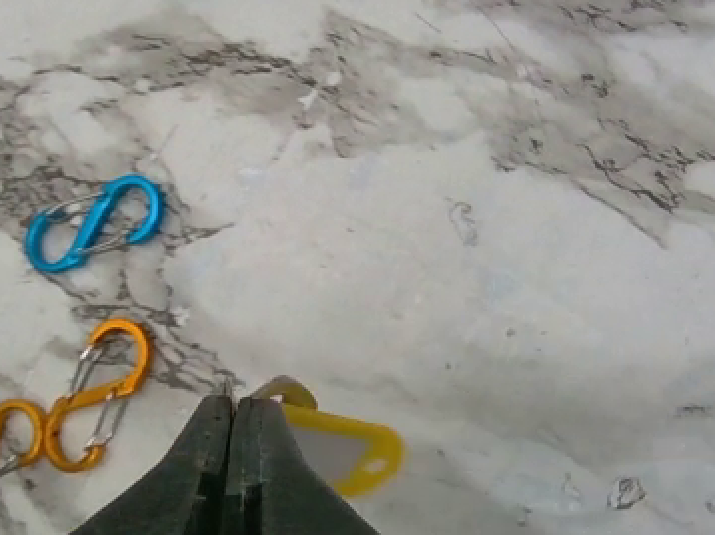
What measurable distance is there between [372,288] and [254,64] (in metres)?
0.082

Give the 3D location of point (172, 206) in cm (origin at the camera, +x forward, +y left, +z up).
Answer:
(24.4, 5.8, 1.9)

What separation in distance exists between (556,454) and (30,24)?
0.747 ft

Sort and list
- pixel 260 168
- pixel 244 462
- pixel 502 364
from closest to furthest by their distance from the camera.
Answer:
pixel 244 462
pixel 502 364
pixel 260 168

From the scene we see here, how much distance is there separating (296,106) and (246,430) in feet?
0.458

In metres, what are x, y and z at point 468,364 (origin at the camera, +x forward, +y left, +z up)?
(0.209, -0.029, -0.025)

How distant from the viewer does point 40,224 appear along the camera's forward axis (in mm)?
252

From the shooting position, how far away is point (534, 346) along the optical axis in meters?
0.205

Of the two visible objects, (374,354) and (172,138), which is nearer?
(374,354)

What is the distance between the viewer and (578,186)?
0.690ft

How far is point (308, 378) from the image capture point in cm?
22.0

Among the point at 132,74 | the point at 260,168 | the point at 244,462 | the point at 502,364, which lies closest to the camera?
the point at 244,462

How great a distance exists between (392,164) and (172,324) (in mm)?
81

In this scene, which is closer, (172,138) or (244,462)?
(244,462)

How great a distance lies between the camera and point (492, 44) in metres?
0.225

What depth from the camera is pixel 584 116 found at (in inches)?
8.42

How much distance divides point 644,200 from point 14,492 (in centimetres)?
20.5

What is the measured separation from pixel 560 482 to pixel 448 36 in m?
0.125

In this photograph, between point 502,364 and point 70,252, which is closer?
point 502,364

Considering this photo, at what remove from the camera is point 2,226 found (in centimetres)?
26.2

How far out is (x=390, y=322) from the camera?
21.7 centimetres

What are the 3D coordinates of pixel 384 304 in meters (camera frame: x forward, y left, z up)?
(0.218, -0.007, -0.010)

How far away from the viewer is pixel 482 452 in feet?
0.665
